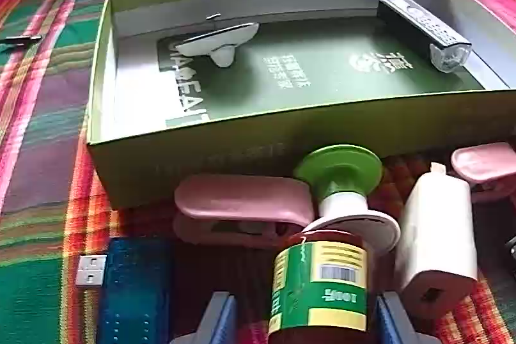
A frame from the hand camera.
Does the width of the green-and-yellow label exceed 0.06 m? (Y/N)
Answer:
N.
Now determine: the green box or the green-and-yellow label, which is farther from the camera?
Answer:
green box
